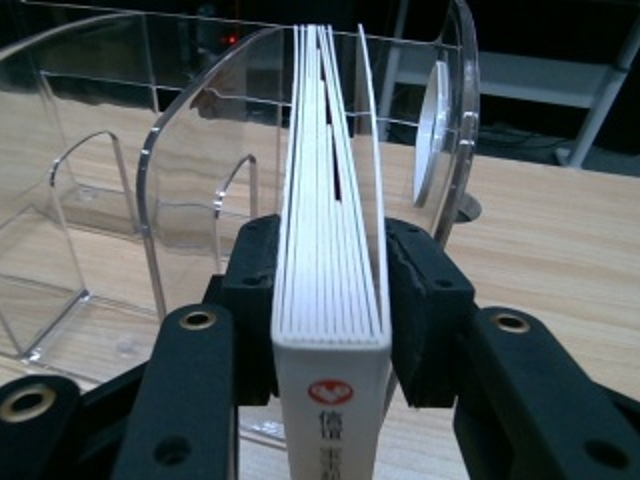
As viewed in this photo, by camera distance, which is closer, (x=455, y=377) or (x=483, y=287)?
(x=455, y=377)

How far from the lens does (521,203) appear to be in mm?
336

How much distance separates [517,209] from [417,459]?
215 mm

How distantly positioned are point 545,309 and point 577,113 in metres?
1.855

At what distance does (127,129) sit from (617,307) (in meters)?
0.296

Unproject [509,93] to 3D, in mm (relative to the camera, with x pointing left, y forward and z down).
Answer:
(-692, 1636, -541)

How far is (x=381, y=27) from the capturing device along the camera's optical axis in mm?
1655

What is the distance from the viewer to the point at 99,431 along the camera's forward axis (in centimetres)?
6.1

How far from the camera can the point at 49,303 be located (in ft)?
0.657

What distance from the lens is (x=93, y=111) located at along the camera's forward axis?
0.690 ft

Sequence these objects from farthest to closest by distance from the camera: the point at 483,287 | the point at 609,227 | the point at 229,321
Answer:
the point at 609,227 > the point at 483,287 > the point at 229,321

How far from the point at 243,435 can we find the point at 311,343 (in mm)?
137

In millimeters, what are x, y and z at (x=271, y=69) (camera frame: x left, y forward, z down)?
(24, 209, -83)

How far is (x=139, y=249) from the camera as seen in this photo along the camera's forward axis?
265 millimetres

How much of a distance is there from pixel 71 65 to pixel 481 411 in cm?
21.1

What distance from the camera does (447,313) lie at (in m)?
0.075

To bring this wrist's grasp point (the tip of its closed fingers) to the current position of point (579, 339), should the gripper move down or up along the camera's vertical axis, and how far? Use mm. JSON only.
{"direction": "down", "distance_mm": 46}

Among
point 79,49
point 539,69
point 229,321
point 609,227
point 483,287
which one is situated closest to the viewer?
point 229,321

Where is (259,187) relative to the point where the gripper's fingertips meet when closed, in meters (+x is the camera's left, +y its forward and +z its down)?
(0.035, 0.119, -0.035)

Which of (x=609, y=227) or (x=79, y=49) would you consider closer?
(x=79, y=49)

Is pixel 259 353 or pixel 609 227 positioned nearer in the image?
pixel 259 353

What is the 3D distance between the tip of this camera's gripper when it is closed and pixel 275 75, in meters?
0.137

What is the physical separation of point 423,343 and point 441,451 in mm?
131

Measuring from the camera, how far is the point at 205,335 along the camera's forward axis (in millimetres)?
66

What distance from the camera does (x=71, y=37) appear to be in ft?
0.605

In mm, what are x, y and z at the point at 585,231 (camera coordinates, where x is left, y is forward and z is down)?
(-184, 313, -6)

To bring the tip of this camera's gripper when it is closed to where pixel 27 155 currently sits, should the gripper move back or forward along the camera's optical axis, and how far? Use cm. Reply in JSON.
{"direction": "forward", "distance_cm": 6.1}
